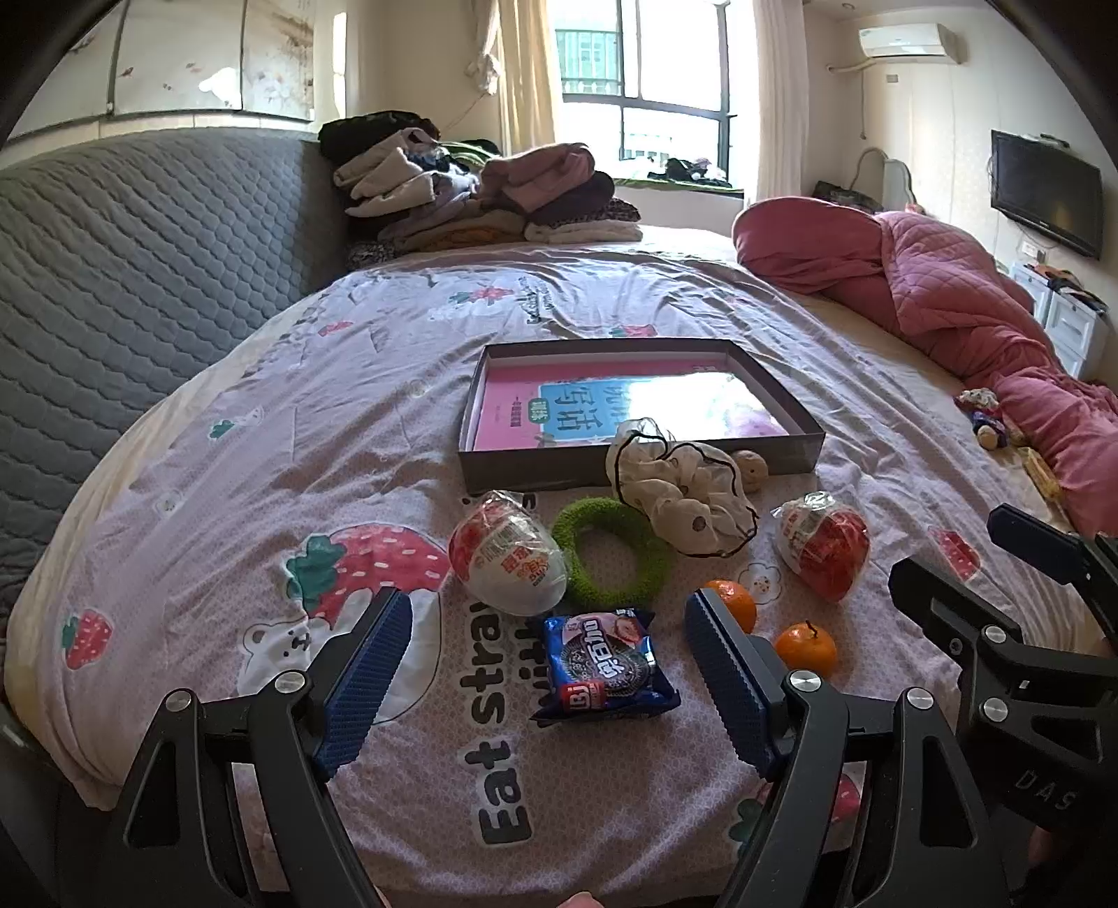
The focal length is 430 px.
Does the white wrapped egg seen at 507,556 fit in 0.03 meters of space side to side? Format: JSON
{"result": false}

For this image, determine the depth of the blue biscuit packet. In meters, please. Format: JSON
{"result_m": 0.187}

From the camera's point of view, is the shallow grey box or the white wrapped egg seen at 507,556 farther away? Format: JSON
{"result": "shallow grey box"}

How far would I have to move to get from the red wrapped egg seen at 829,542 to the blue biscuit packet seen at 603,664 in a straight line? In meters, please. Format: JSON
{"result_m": 0.148}

